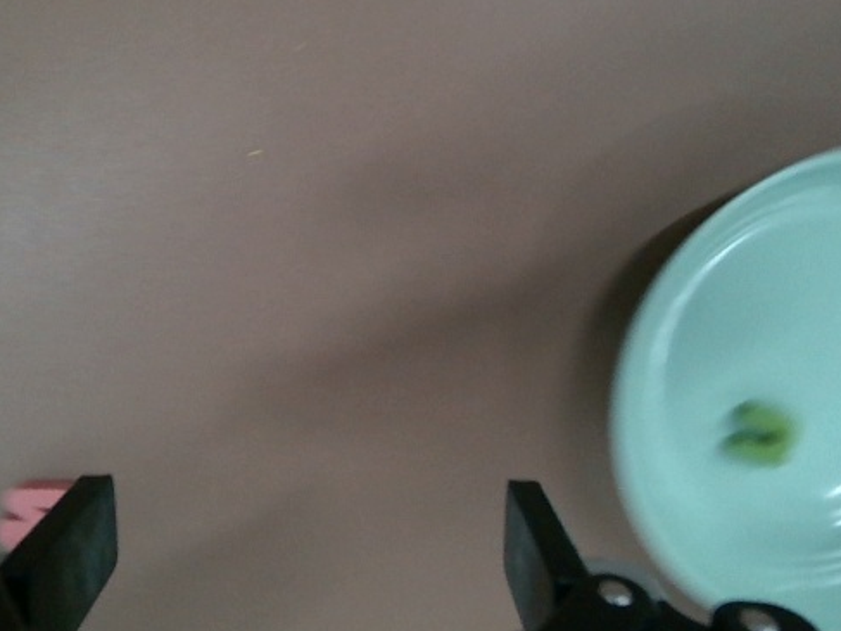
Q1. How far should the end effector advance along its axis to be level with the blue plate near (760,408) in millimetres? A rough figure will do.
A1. Close to 108 mm.

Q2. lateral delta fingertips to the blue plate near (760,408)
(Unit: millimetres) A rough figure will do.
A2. About 178 mm right, I think.

